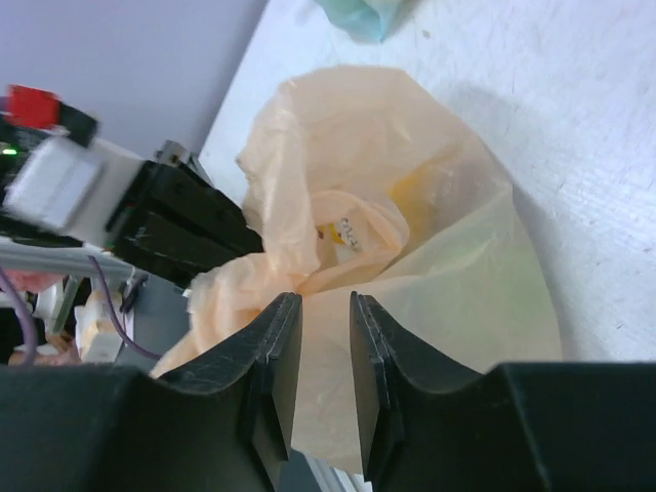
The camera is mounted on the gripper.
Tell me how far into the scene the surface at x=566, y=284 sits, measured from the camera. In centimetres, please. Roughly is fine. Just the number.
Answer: 29
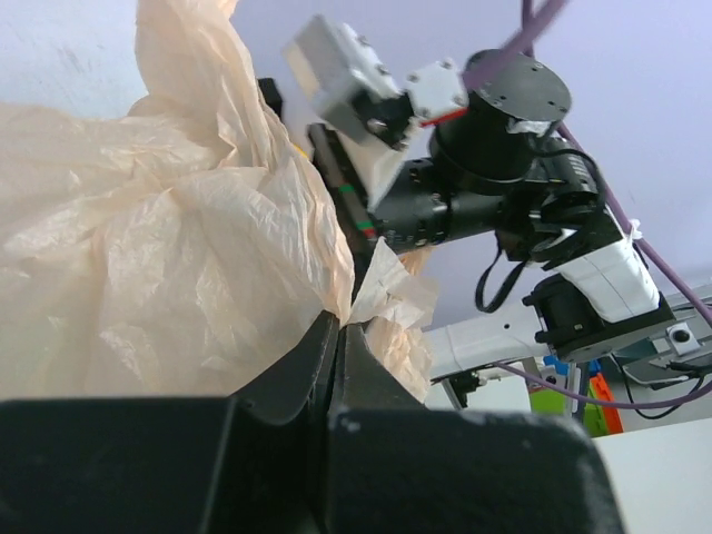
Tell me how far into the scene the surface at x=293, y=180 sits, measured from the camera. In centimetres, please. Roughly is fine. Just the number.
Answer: 17
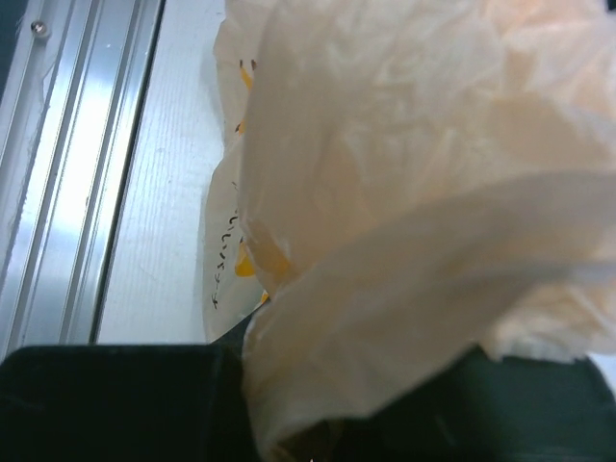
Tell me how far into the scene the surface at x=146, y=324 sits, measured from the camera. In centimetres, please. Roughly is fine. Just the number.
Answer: 27
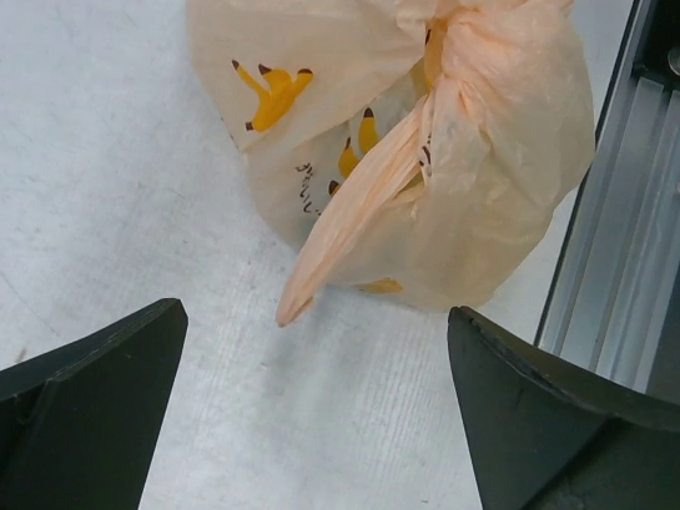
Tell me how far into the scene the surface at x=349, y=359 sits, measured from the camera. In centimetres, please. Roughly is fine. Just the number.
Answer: 35
